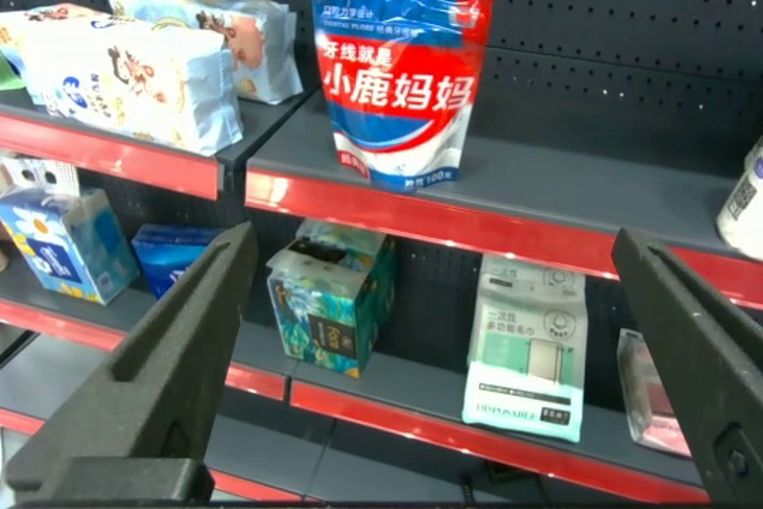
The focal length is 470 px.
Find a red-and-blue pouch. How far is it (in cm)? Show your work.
Position in the image: (404, 86)
Edge pixels: (325, 95), (475, 95)
Apparent size = 475 − 325 = 150 px
Physical size ≈ 13.2 cm
Depth = focal length × physical size / apparent size = 470 × 13.2 / 150 = 41.4 cm
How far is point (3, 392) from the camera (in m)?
1.084
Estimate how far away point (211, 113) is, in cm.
45.0
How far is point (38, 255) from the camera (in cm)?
76.3
